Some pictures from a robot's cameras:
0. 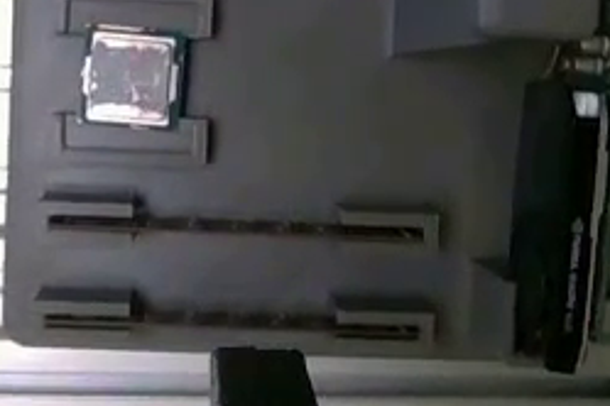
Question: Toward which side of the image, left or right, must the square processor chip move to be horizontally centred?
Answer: Right

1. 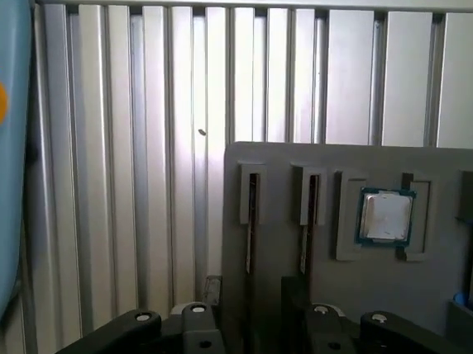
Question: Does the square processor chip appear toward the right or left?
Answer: Right

